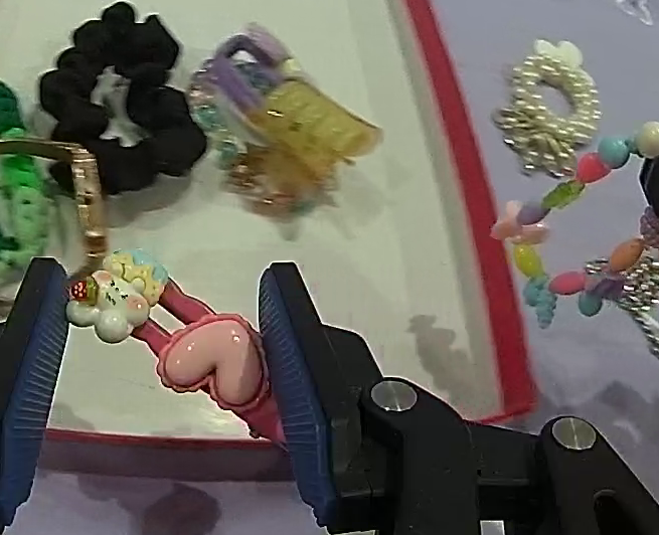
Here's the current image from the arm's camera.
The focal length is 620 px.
(1) Compare the depth of point x=389, y=344 and point x=292, y=360. Which is farther?
Solution: That would be point x=389, y=344.
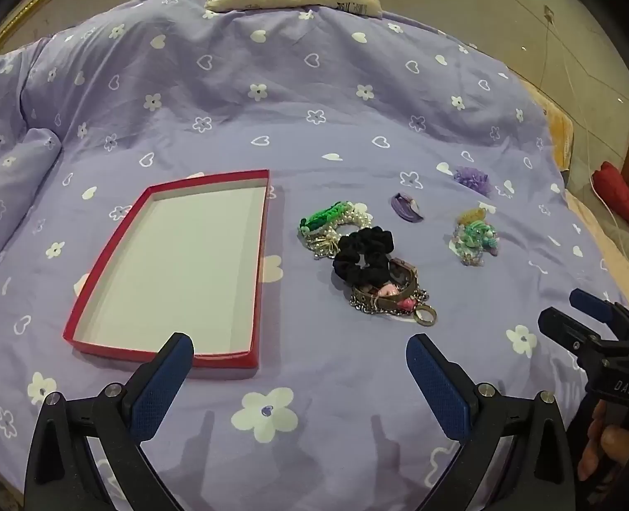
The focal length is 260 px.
(2) Compare the depth of point x=249, y=152 and point x=286, y=356. Which is farther?
Solution: That would be point x=249, y=152.
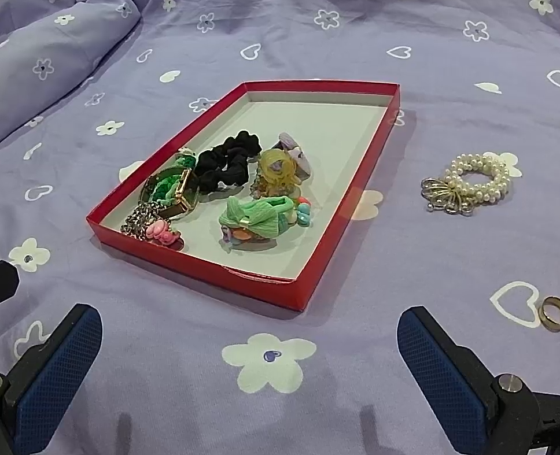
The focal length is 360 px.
(3) Compare the depth of point x=96, y=154 and point x=305, y=346. Which is farther?
Solution: That would be point x=96, y=154.
